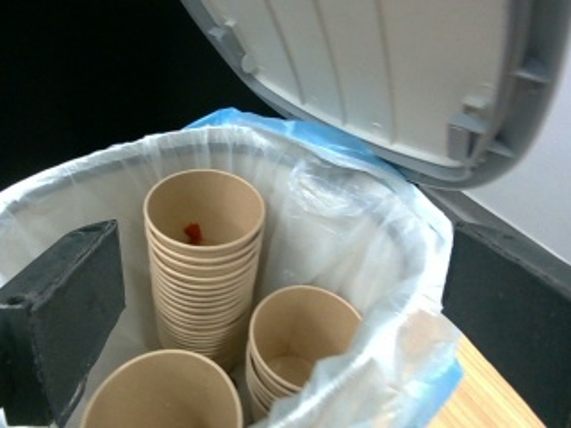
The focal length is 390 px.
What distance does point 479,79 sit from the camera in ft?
0.439

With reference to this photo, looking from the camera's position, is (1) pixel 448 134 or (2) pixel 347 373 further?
(1) pixel 448 134

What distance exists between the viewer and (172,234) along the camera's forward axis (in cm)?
27.0

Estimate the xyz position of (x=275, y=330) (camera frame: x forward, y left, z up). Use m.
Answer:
(0.281, 0.008, -0.084)

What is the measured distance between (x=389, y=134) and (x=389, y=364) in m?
0.115

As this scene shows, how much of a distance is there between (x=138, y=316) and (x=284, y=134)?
0.593 feet

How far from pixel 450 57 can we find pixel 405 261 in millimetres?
97

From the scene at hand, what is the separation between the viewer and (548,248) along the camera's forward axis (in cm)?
143.9

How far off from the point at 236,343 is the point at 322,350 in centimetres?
6.4

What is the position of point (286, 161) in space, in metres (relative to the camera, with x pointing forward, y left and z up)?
(0.257, 0.000, 0.035)

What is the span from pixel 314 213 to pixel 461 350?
0.293m

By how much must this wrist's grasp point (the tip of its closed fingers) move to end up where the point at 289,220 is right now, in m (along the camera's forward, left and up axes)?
(0.150, -0.004, 0.002)

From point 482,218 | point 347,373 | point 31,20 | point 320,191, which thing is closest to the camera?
point 347,373

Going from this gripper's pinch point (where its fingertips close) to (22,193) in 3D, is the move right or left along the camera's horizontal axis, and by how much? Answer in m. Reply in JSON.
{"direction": "left", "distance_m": 0.136}

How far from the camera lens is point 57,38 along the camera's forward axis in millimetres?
850

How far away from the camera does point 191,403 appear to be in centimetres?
22.3

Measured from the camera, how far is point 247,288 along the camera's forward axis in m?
0.257

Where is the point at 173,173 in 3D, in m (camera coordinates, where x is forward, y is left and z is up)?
(0.262, 0.077, 0.028)

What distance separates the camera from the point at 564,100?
4.233 ft

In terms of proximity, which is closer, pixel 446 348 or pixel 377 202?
pixel 446 348

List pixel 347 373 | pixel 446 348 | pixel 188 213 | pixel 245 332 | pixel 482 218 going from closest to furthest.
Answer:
pixel 347 373 → pixel 446 348 → pixel 188 213 → pixel 245 332 → pixel 482 218

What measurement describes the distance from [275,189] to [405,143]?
0.317ft

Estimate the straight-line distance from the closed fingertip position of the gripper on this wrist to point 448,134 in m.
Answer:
0.087

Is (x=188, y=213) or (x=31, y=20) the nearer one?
(x=188, y=213)

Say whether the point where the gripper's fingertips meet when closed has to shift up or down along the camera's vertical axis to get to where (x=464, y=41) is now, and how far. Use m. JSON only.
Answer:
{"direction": "up", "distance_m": 0.061}

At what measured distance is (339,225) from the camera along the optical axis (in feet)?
0.786

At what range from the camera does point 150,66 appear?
946 millimetres
